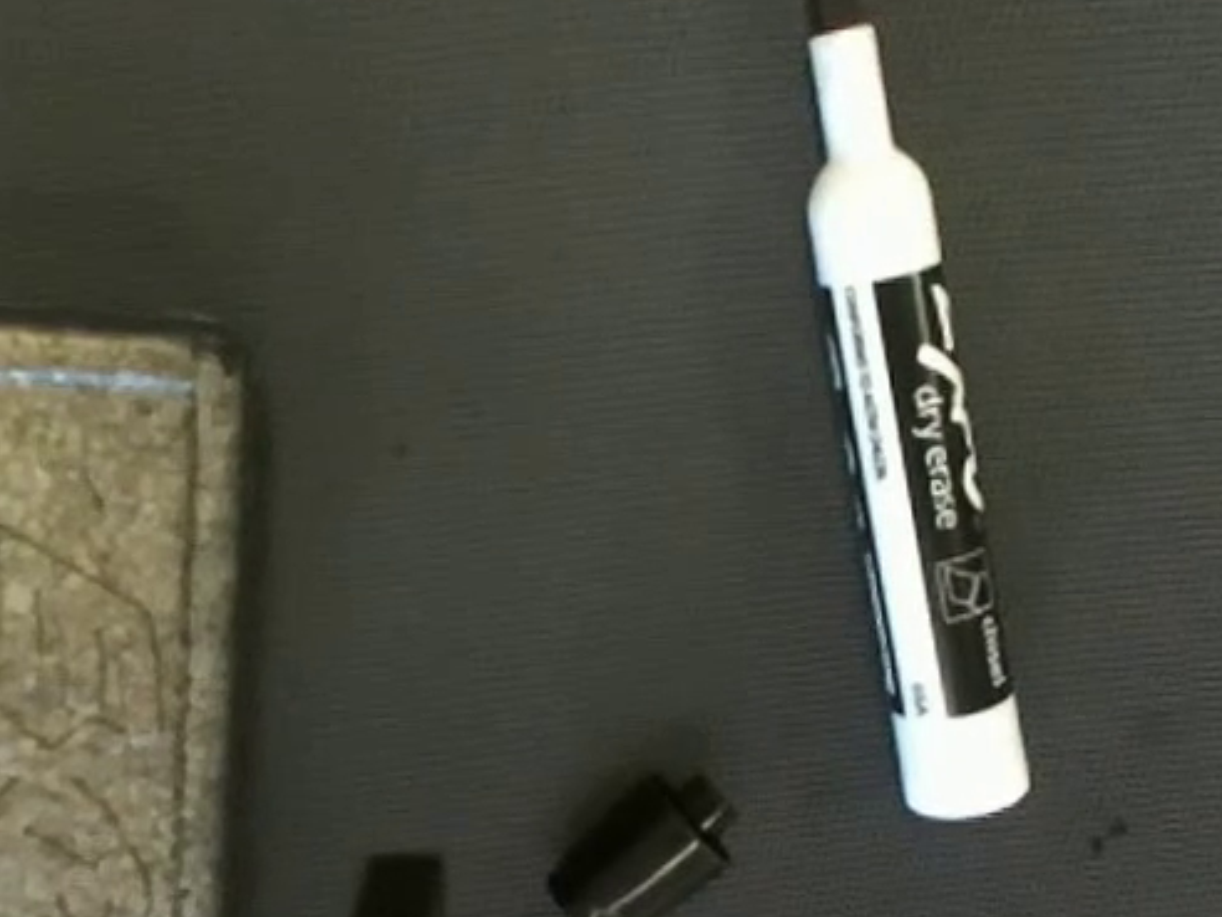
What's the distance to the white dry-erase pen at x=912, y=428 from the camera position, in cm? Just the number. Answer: 26.1
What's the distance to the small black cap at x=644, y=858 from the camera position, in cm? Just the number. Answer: 26.9
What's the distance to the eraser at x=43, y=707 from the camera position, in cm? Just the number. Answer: 24.1
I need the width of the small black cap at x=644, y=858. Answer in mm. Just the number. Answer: 19
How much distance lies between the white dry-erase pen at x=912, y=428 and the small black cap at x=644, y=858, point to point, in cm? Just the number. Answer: 7.4
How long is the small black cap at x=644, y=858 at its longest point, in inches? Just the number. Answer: 1.2
